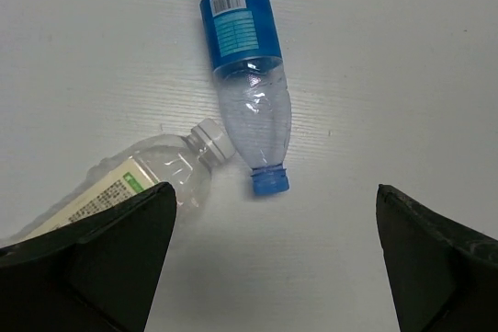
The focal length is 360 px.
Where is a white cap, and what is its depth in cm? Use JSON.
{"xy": [207, 131], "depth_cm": 29.5}
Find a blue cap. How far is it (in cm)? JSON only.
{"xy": [270, 179], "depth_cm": 31.3}
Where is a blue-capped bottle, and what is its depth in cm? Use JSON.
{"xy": [237, 17], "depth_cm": 29.7}
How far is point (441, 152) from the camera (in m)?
0.40
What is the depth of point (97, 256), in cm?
9.0
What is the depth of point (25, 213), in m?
0.31
